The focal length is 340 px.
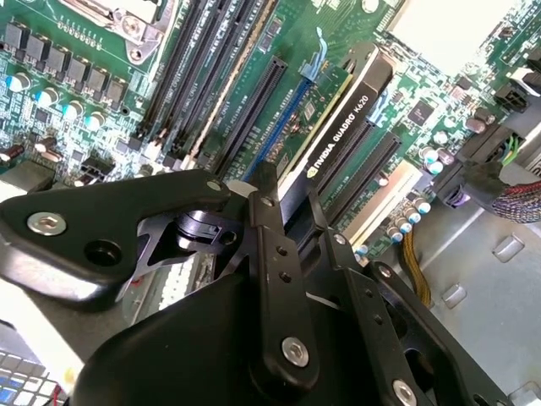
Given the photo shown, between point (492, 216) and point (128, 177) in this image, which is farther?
point (128, 177)

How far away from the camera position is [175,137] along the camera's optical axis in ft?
0.631

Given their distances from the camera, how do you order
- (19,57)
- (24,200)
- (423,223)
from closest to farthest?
(24,200), (19,57), (423,223)

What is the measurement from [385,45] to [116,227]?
0.167 meters

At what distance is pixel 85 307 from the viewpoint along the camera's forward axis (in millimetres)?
63

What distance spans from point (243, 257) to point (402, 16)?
0.150 meters

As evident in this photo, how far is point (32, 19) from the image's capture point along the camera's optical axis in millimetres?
167

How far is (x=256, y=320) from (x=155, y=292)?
0.430ft

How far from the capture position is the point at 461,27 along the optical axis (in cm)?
16.6

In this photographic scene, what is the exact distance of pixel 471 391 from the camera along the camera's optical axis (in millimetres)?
78

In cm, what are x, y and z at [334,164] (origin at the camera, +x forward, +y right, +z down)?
(19.6, 3.8, -2.2)

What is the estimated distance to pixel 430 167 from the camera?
205mm

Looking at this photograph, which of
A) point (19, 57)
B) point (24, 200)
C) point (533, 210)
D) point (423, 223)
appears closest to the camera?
point (24, 200)

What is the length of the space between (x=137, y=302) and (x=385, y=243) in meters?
0.167

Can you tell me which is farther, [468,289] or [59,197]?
[468,289]

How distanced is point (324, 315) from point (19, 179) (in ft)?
0.622

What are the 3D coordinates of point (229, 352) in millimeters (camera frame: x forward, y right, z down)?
(65, -8, 29)

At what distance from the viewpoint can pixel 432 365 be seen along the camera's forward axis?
0.090m

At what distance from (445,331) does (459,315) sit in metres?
0.100

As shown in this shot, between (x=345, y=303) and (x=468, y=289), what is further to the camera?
(x=468, y=289)

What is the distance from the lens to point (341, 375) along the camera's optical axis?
0.230ft

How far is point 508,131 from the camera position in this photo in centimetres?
18.0

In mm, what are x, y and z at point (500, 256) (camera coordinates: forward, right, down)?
(174, 122, 29)
